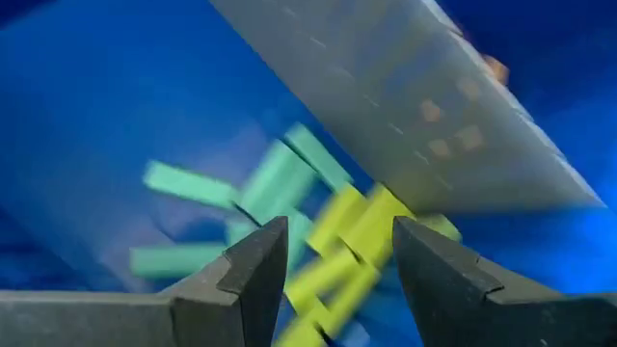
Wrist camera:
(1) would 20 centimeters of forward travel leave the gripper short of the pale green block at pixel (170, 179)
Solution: Nope
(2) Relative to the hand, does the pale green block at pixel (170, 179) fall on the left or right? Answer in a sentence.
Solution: To reach the pale green block at pixel (170, 179), the hand has to go left.
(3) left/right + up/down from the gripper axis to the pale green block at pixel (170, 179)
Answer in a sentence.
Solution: The sideways and vertical offset from the gripper's axis to the pale green block at pixel (170, 179) is 13.5 centimeters left and 4.0 centimeters down.
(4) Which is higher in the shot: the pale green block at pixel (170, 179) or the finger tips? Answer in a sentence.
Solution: In the shot, the pale green block at pixel (170, 179) appears higher than the finger tips.
